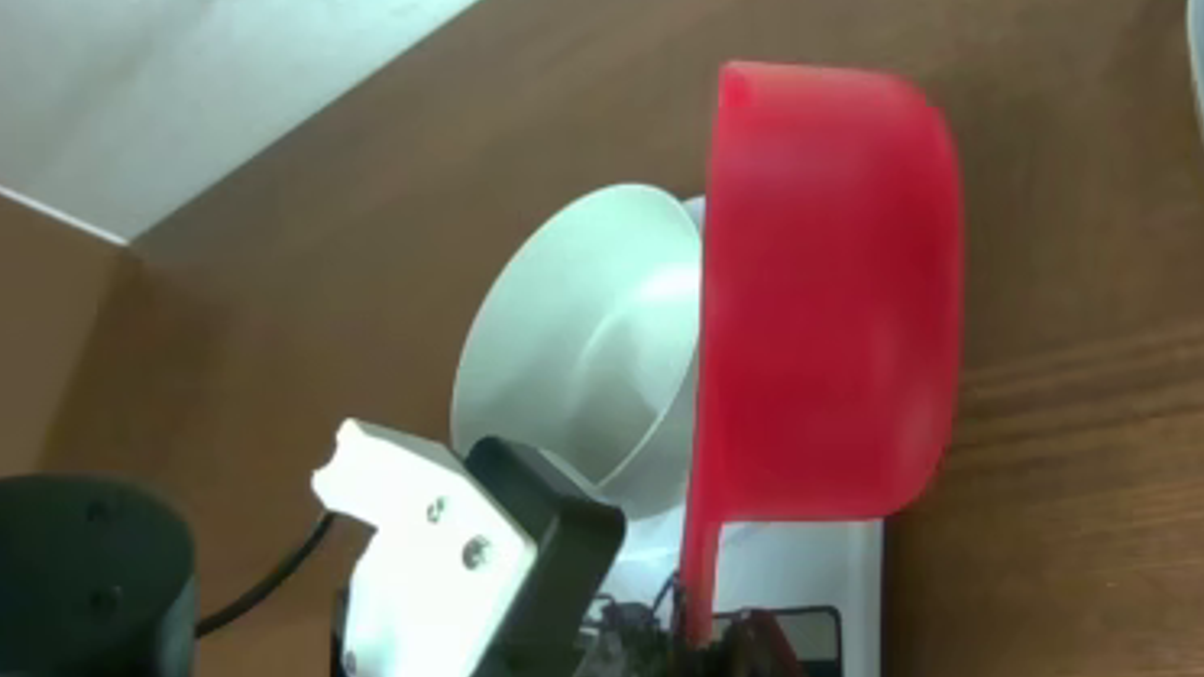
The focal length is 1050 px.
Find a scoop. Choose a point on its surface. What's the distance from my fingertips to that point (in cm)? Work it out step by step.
Where the fingertips would meet: at (707, 660), depth ~ 9.5 cm
Scoop: at (830, 357), depth ~ 9.3 cm
Ahead = object depth - fingertip depth = 9.3 - 9.5 = -0.2 cm
Right of the fingertips ~ 1.1 cm
Down from the fingertips ~ -2.7 cm
Distance = sqrt(ahead**2 + right**2 + down**2) = sqrt((-0.2)**2 + 1.1**2 + (-2.7)**2) = 2.9 cm
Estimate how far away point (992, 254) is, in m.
0.36
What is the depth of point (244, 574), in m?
0.61
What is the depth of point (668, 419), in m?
0.31
